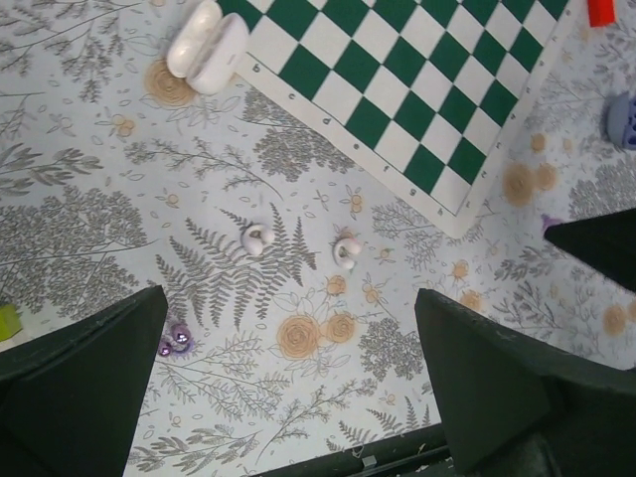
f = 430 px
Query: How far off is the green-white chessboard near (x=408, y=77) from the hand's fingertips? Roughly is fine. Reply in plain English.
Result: Around 0.33 metres to the green-white chessboard near (x=408, y=77).
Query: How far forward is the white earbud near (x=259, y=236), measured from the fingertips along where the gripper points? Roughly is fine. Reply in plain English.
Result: Around 0.16 metres to go.
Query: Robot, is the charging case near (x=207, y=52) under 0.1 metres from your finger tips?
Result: no
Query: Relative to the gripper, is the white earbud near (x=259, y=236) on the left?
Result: yes
